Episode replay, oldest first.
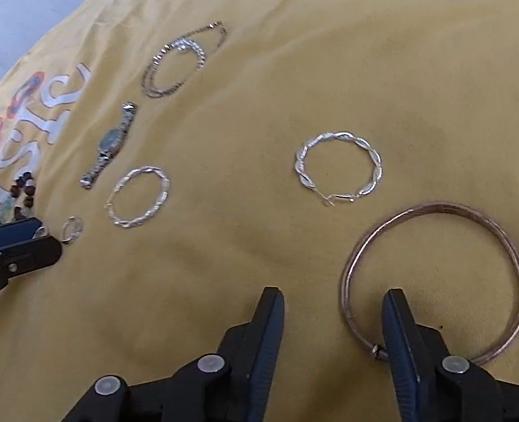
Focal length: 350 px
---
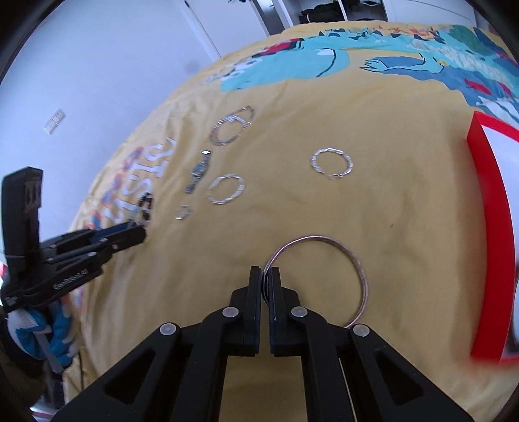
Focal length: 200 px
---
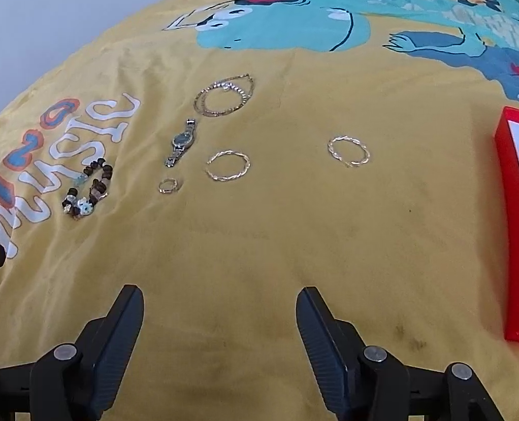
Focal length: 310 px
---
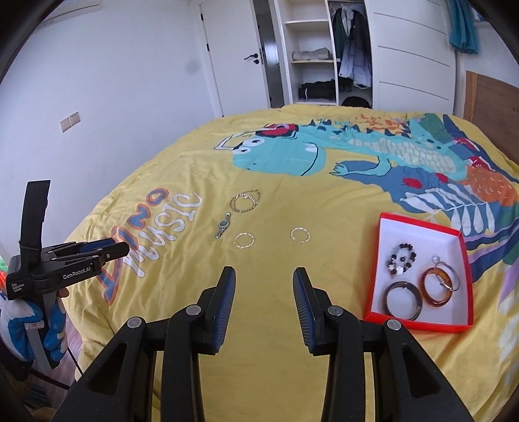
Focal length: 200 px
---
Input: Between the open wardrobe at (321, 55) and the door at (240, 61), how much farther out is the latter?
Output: 392 mm
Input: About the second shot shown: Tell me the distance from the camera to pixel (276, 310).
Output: 78 mm
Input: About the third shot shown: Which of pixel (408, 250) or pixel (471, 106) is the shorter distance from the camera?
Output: Pixel (408, 250)
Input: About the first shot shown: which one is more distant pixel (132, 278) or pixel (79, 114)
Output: Pixel (79, 114)
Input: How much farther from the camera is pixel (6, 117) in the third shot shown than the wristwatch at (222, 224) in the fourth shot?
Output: 101 mm
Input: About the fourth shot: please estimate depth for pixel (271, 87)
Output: 1637 mm
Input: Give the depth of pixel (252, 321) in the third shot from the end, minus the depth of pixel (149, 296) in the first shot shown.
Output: -77 mm
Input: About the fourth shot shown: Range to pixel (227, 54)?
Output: 1537 mm
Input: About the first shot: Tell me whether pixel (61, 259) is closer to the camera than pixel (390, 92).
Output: No
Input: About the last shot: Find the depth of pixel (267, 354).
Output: 231 mm
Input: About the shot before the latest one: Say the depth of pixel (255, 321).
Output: 182 mm
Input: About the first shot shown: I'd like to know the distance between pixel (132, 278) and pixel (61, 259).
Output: 65 mm
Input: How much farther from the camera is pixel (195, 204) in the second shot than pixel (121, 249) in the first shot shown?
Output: 42 mm
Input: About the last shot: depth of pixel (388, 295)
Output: 258 mm
